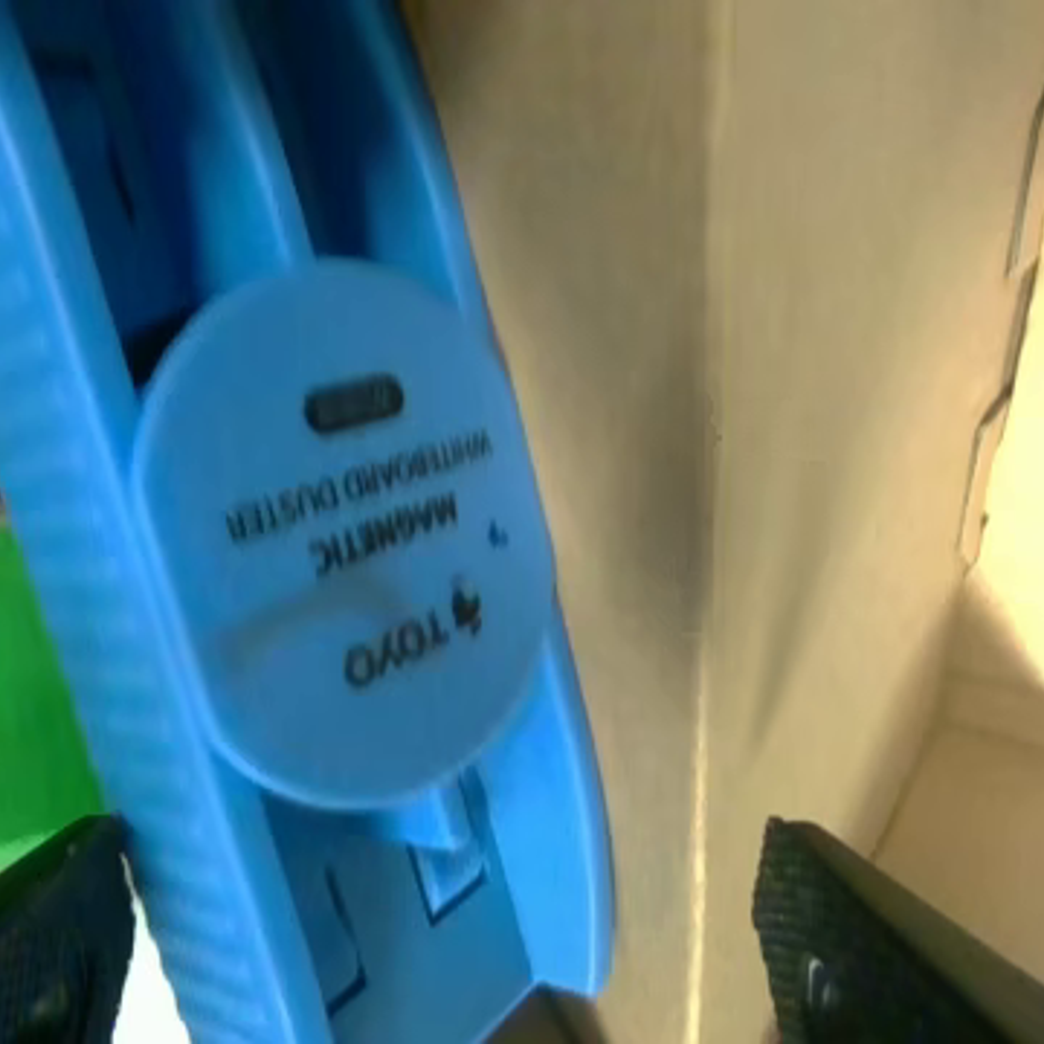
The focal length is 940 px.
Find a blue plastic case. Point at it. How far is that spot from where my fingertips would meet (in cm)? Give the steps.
Where the fingertips would meet: at (448, 864), depth ≈ 9.5 cm
Blue plastic case: at (172, 158), depth ≈ 8.6 cm
Forward = object depth - fingertip depth = 8.6 - 9.5 = -0.9 cm
Right of the fingertips ≈ -2.5 cm
Down from the fingertips ≈ -6.8 cm
Straight-line distance = √(forward² + right² + down²) = √((-0.9)² + (-2.5)² + (-6.8)²) = 7.3 cm
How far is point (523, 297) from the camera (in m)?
0.100
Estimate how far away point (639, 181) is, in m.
0.076
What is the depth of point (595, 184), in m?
0.082
